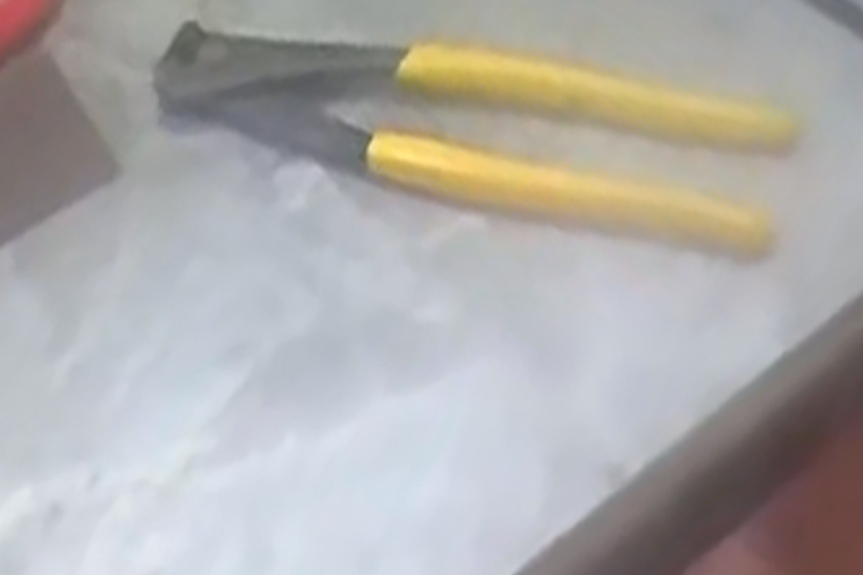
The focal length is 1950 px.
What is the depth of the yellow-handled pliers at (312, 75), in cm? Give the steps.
Edges: (153, 87), (762, 209)
True span across the line of sight ≈ 16.3 cm
Apparent span = √((762 − 153)² + (209 − 87)²) = 621 px
Distance from the camera = focal length × true span ÷ apparent span = 1950 × 16.3 ÷ 621 = 51.2 cm
